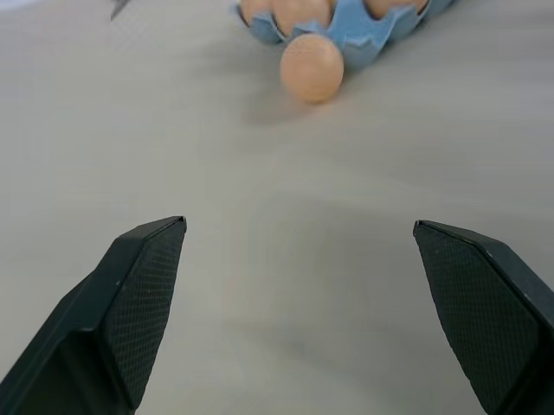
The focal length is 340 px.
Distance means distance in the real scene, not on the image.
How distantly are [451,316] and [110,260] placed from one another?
7.8 centimetres

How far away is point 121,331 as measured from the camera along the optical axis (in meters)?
0.063

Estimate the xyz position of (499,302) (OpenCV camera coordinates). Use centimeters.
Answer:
(4.3, 1.8, 6.5)

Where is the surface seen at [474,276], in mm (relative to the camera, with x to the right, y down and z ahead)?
(43, 15, 73)

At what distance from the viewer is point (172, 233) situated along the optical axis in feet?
0.298

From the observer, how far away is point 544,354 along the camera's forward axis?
56 millimetres

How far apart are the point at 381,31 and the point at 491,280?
222 mm

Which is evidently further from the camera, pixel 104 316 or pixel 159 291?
pixel 159 291

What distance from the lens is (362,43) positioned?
0.708 ft

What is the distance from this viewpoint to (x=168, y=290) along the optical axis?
0.289 feet

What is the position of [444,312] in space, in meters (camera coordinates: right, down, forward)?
(0.042, 0.026, 0.085)

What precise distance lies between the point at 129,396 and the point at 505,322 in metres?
0.074

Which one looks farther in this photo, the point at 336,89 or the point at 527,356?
the point at 336,89

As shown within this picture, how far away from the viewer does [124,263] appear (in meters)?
0.068

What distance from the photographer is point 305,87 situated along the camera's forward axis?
0.702 ft

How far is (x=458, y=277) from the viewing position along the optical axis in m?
0.079

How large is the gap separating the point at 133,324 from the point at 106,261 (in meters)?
0.014

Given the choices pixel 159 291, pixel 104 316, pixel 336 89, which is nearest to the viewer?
pixel 104 316

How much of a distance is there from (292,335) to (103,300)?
0.234 ft

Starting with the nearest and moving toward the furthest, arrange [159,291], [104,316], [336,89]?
[104,316], [159,291], [336,89]

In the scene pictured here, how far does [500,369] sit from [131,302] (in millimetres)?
73

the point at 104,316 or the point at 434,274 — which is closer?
the point at 104,316

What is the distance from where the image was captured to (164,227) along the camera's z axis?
0.284ft
